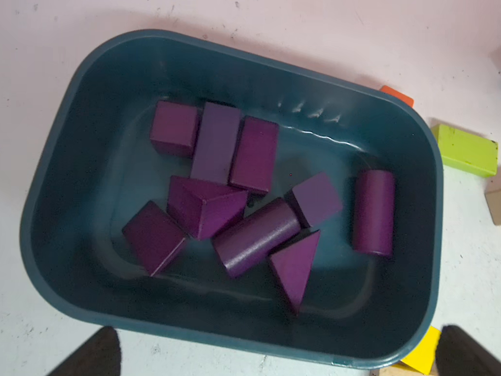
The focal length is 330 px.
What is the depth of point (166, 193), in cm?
24.8
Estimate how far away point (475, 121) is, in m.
0.320
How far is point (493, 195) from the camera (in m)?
0.291
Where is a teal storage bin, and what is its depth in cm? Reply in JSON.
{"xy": [415, 279], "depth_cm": 21.9}
